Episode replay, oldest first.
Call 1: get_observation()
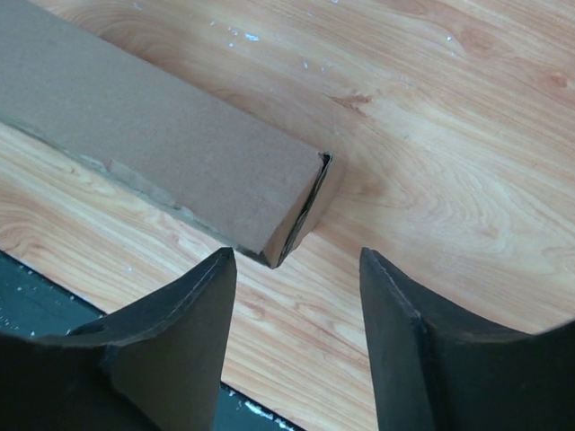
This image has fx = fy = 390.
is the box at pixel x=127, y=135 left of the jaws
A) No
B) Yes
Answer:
B
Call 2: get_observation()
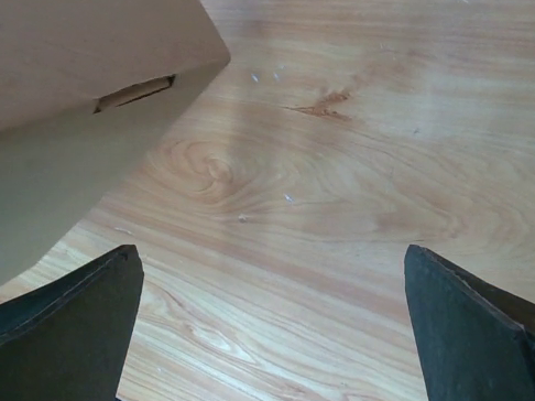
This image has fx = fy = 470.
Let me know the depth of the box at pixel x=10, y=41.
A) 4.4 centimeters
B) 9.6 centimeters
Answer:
B
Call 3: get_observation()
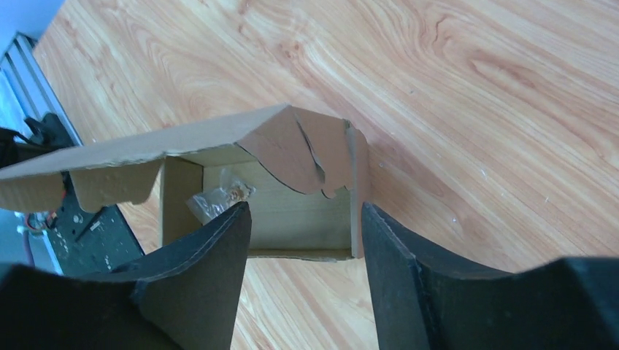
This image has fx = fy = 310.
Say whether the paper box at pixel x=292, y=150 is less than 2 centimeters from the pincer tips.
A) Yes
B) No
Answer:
B
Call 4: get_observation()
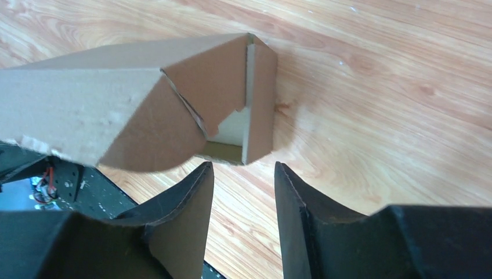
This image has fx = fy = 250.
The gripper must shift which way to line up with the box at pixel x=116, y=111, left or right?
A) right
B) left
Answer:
B
